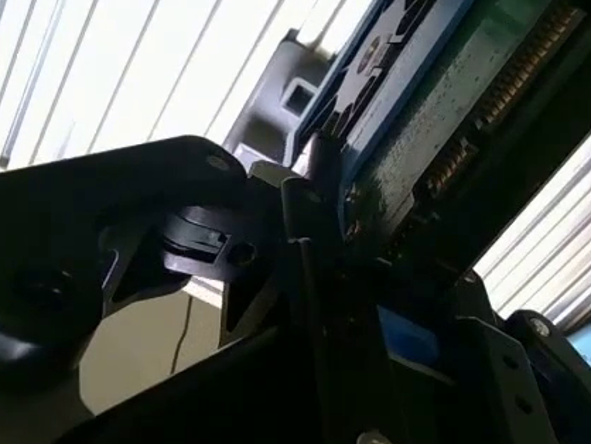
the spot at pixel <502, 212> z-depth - 10.4 cm.
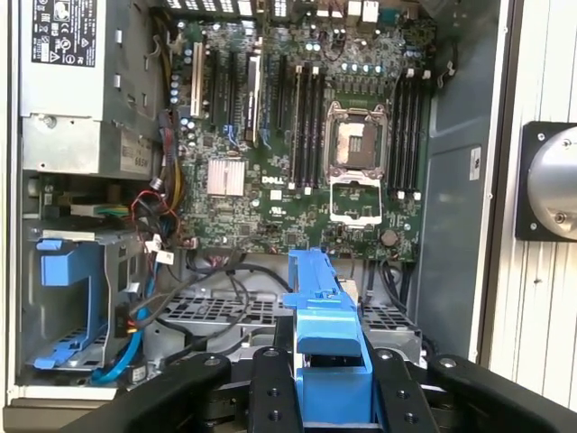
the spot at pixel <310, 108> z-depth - 44.1 cm.
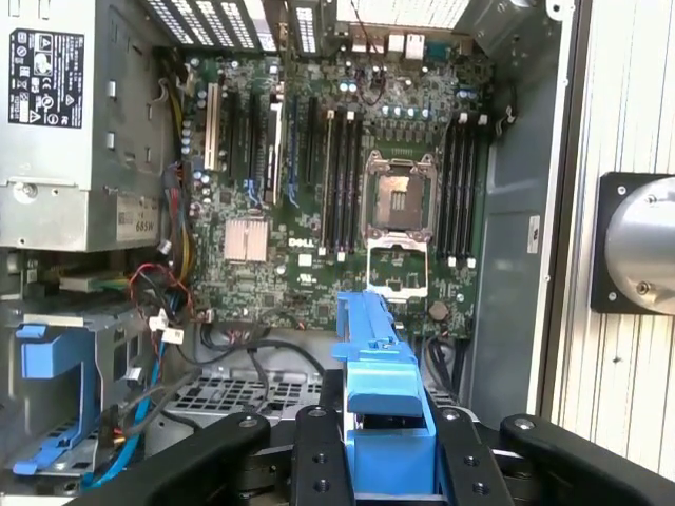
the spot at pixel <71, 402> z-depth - 39.3 cm.
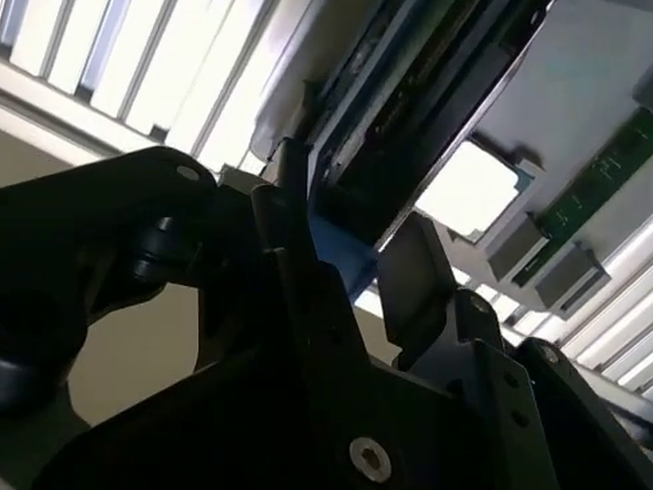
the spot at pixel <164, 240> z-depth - 10.0 cm.
